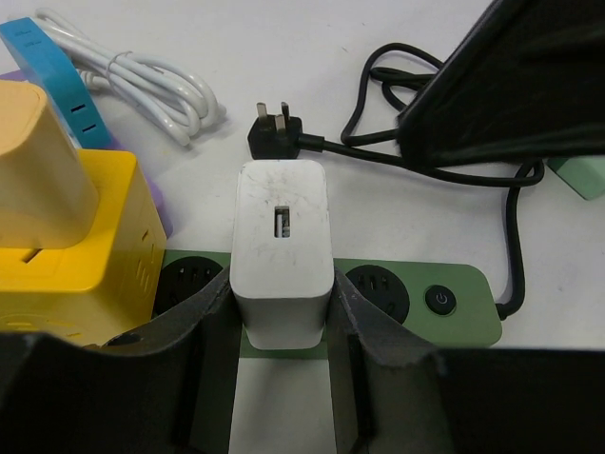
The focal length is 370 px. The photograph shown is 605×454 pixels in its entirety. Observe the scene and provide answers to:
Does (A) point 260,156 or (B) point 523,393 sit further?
(A) point 260,156

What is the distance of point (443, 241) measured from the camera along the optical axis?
24.9 cm

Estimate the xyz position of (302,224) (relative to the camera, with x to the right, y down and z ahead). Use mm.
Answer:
(0, -1, 122)

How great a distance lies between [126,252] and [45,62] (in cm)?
11.0

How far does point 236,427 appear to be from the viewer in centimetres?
17.2

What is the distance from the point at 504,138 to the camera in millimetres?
88

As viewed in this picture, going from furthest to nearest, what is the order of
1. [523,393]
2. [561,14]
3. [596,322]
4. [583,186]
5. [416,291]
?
[583,186], [596,322], [416,291], [561,14], [523,393]

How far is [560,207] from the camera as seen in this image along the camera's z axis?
0.920ft

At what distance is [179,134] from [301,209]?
0.502ft

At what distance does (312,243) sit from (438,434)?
0.083 metres

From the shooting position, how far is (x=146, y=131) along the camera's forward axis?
10.84 inches

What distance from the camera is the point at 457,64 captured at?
84mm

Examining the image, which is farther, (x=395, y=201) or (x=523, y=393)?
(x=395, y=201)

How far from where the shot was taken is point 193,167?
0.261m

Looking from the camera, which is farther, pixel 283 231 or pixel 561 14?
pixel 283 231

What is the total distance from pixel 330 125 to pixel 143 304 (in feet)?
0.685

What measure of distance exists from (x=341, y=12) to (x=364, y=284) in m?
0.353

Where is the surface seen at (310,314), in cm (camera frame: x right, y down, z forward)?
(0.3, 2.8, 11.9)

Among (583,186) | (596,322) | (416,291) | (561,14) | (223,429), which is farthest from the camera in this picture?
(583,186)

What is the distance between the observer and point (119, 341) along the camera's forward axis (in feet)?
0.242

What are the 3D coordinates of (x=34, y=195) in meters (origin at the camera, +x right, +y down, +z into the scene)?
(-0.071, -0.008, 0.097)

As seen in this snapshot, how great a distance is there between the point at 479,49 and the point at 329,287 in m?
0.070

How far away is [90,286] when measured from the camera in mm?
111
